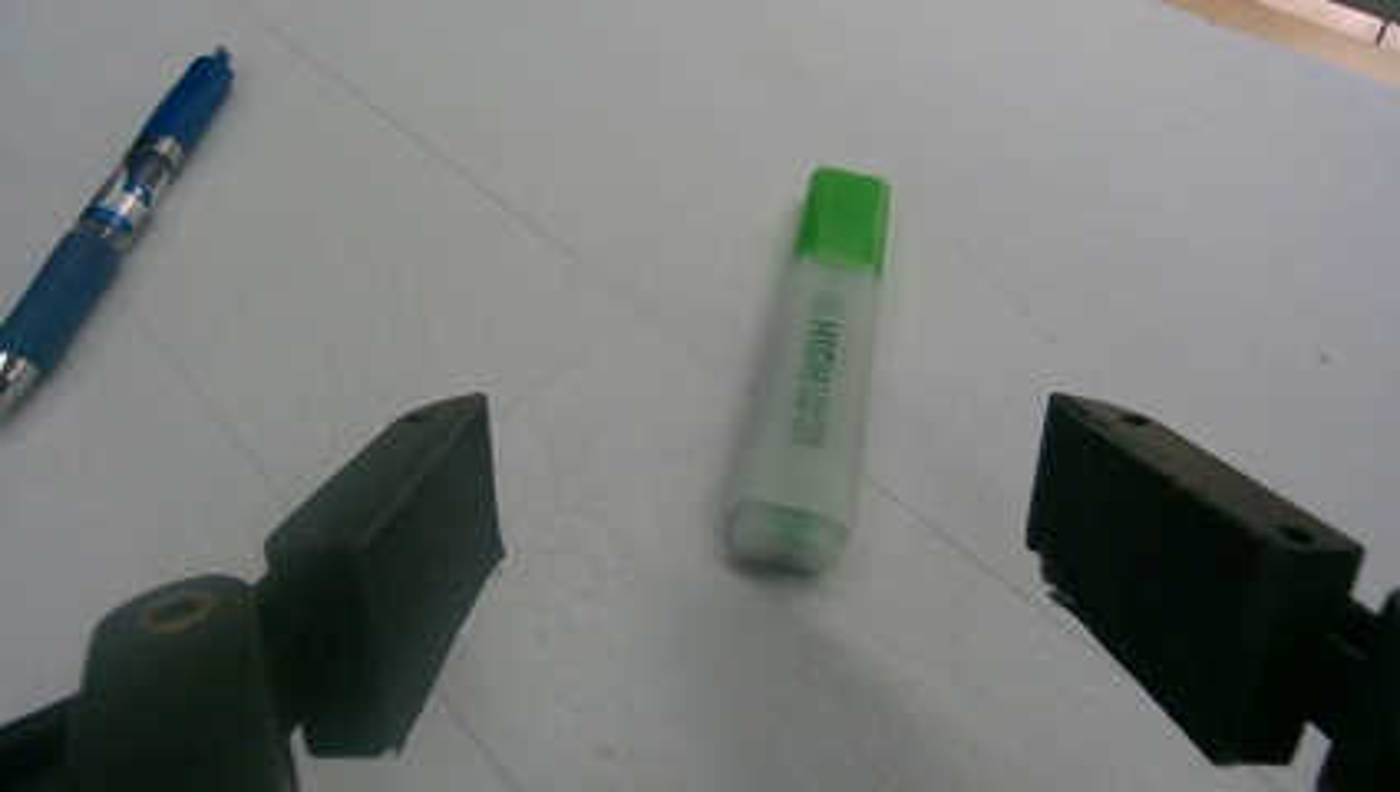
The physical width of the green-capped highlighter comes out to 2.6 cm.
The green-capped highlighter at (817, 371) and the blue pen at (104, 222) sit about 18.4 cm from each other.
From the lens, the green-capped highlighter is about 16.2 cm away.
